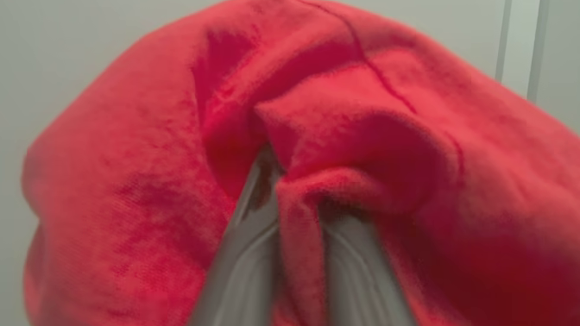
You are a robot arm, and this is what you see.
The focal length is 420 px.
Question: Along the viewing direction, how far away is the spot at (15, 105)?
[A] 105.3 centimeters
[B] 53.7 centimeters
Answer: B

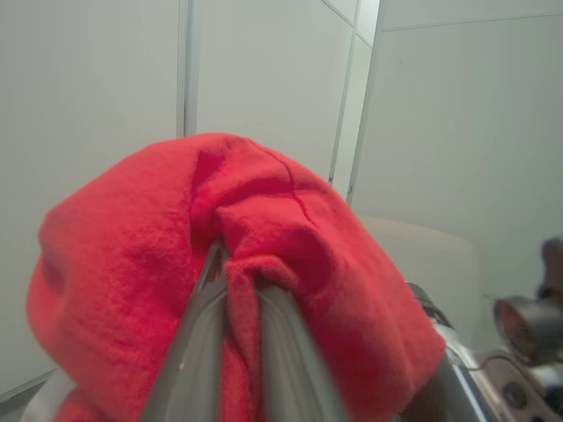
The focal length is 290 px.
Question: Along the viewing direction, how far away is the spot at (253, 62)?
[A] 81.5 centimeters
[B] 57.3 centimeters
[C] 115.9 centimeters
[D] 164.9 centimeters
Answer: A

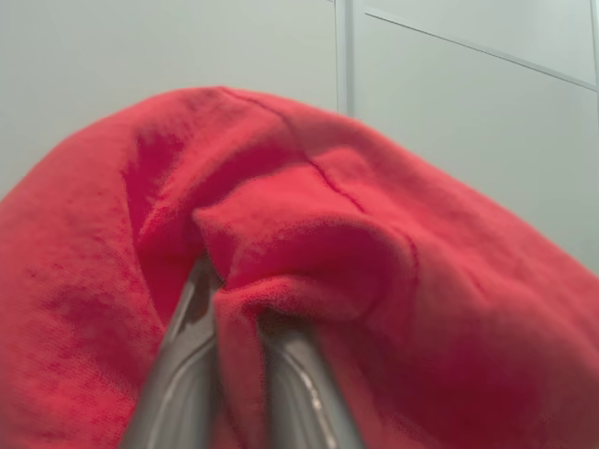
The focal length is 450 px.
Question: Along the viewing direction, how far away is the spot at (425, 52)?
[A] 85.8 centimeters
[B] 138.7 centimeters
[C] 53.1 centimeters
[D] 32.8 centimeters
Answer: A

